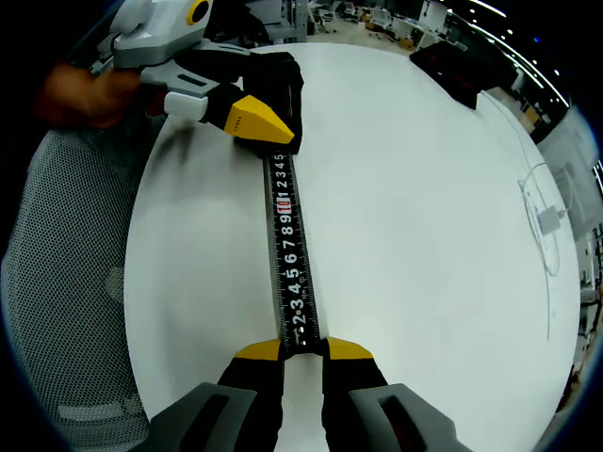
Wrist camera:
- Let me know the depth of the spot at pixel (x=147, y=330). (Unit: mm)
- 122 millimeters.
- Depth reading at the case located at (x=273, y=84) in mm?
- 124 millimeters.
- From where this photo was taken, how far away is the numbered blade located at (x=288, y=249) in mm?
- 125 millimeters.
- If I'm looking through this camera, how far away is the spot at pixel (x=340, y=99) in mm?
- 201 millimeters.
